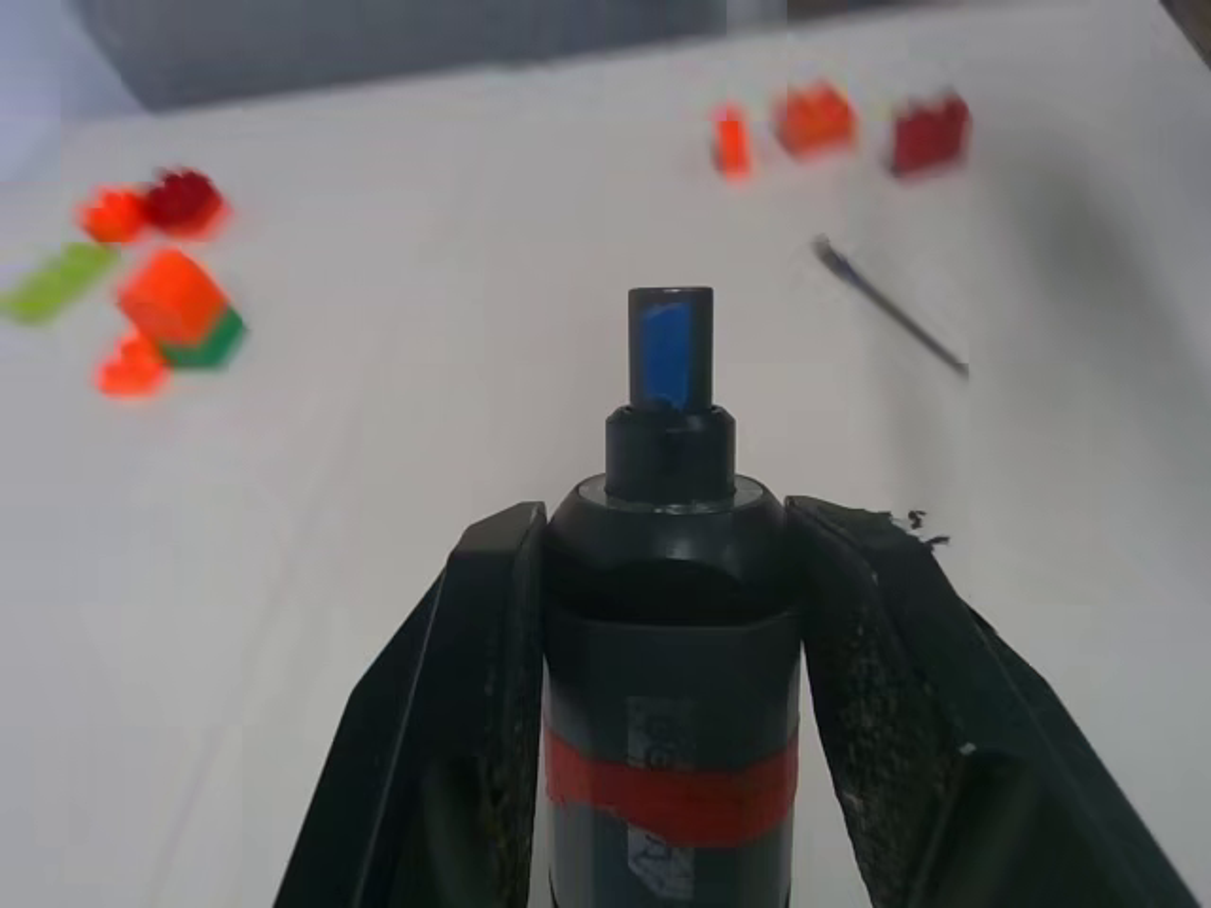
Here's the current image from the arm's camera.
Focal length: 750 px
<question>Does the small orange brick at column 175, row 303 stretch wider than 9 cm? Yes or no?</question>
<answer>no</answer>
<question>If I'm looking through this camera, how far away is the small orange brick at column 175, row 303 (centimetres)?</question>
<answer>approximately 35 cm</answer>
